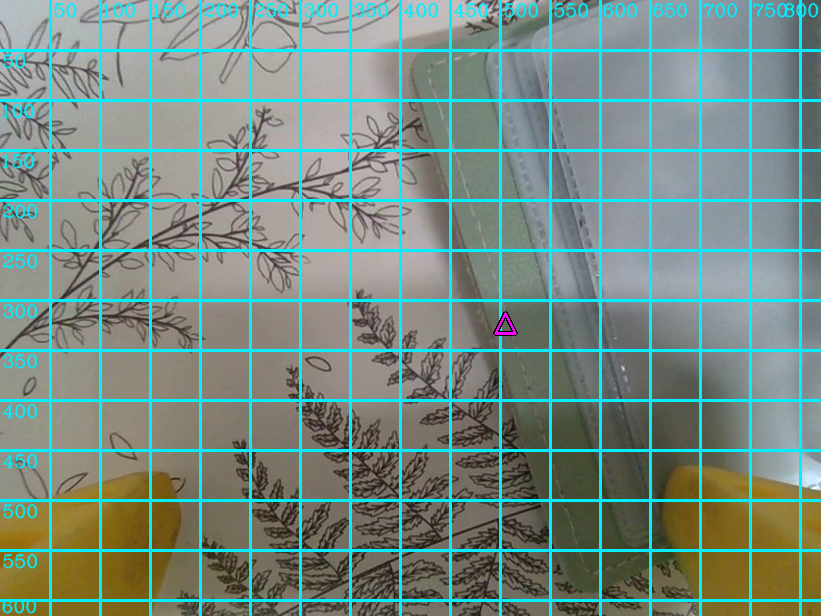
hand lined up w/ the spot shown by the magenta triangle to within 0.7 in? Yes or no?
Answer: No.
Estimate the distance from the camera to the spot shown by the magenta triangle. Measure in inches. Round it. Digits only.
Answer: 4
